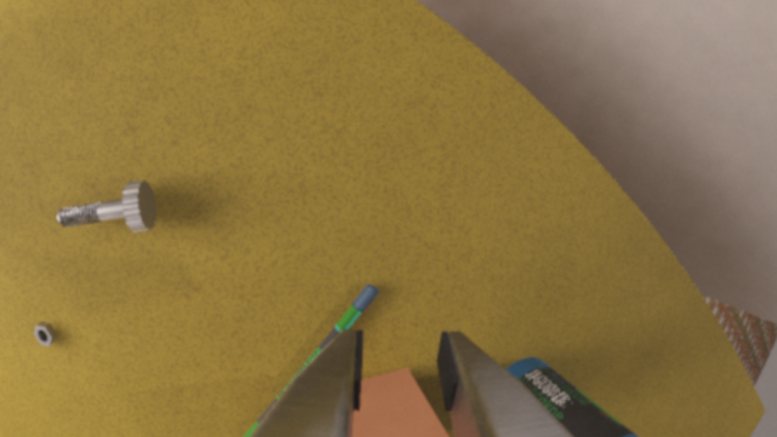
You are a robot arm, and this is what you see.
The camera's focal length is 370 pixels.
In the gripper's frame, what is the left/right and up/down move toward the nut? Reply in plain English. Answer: Pointing the fingers straight at the nut calls for a shift of 8.3 inches left and 1.3 inches down.
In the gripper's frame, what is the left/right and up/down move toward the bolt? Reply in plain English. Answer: Pointing the fingers straight at the bolt calls for a shift of 4.6 inches left and 1.7 inches up.
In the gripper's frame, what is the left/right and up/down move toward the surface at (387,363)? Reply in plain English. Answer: Pointing the fingers straight at the surface at (387,363) calls for a shift of 0.1 inches left and 2.5 inches down.
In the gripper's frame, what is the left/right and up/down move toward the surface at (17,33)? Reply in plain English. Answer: Pointing the fingers straight at the surface at (17,33) calls for a shift of 8.6 inches left and 5.7 inches up.
